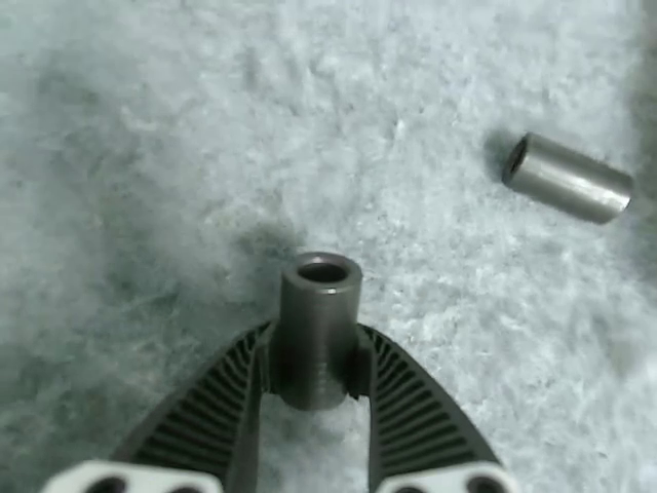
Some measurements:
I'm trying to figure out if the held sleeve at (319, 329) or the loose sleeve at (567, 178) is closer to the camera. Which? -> The held sleeve.
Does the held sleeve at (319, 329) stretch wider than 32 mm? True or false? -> False.
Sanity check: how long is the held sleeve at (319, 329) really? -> 37 mm.
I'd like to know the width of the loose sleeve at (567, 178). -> 18 mm.
